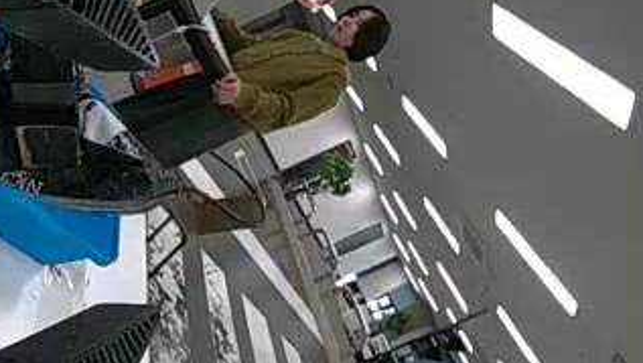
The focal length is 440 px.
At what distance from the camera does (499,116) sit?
3877 millimetres

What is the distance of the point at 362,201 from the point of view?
8079 mm

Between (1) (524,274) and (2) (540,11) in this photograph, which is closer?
(2) (540,11)

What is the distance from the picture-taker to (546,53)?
2.77 m

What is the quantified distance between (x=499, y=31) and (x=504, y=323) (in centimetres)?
449.7

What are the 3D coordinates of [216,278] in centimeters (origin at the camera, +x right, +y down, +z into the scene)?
(-81.9, 75.6, 340.0)

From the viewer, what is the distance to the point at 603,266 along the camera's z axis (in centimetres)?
330.5

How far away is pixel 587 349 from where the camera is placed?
13.720 feet

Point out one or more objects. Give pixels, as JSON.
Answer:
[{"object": "packet", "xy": [63, 147]}]

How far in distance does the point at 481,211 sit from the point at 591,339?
1788mm

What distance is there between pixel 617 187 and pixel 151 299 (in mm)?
2853

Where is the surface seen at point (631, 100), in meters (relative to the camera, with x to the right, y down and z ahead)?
(1.595, -0.418, 2.264)

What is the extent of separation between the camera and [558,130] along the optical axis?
3.12 m

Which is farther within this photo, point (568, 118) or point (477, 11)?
point (477, 11)

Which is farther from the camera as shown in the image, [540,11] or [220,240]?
[220,240]

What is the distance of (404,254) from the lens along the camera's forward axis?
8.08 metres

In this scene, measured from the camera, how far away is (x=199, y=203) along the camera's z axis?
2.14m

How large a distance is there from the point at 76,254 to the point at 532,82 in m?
3.35
